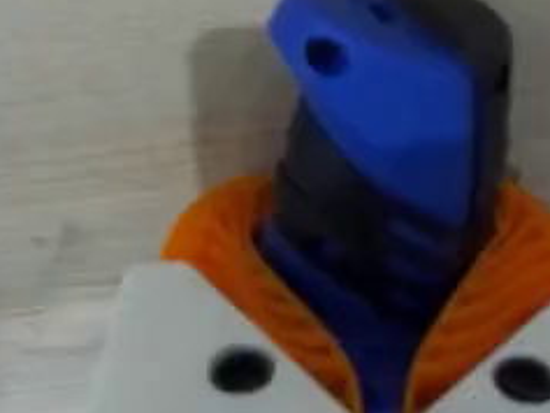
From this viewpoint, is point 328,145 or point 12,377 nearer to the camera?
point 328,145

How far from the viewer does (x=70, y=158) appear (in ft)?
0.70

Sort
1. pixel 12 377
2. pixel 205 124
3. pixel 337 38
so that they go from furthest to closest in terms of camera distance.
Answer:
pixel 12 377 > pixel 205 124 > pixel 337 38

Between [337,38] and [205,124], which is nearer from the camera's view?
[337,38]

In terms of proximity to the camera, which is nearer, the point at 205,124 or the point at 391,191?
the point at 391,191

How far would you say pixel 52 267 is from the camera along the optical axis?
236mm

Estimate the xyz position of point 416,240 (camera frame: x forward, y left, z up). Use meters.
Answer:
(0.170, -0.028, -0.007)

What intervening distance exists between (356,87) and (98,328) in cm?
12.2

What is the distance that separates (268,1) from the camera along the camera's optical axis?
18.3 cm

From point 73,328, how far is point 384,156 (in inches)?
4.81

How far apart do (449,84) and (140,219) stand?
0.317 feet

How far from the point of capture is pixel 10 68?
7.78 inches

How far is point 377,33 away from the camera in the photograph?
0.534 feet

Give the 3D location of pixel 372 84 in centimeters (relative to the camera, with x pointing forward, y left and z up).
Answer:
(16.3, -1.9, 2.4)

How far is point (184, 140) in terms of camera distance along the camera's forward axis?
0.682ft

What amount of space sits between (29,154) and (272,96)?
6.1cm

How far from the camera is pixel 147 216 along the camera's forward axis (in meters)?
0.22

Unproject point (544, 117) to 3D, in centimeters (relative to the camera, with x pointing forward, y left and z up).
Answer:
(19.8, -6.4, 2.1)

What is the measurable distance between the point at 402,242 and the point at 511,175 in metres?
0.05

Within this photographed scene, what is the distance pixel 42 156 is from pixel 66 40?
3.4 centimetres

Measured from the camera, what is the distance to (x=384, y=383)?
0.580 feet

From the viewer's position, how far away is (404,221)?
16.9 cm

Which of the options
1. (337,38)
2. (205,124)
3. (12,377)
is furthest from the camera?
(12,377)
